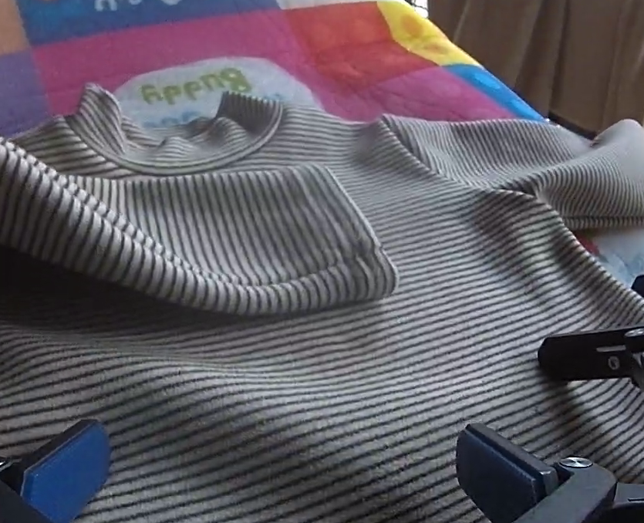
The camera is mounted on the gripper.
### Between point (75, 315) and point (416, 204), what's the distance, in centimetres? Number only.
17.3

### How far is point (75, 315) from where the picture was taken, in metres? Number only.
0.181

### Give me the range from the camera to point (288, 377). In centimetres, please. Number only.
17.8

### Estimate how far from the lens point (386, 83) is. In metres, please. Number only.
0.411

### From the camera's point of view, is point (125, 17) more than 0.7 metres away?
No

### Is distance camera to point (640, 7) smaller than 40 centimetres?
No

